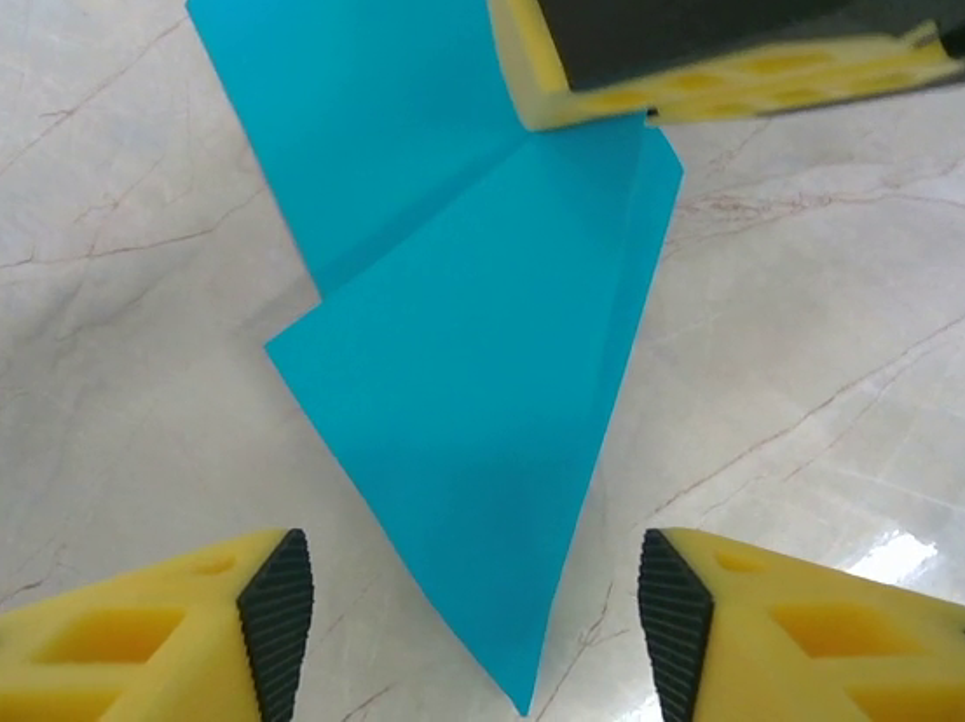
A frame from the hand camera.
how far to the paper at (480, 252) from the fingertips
78 mm in a straight line.

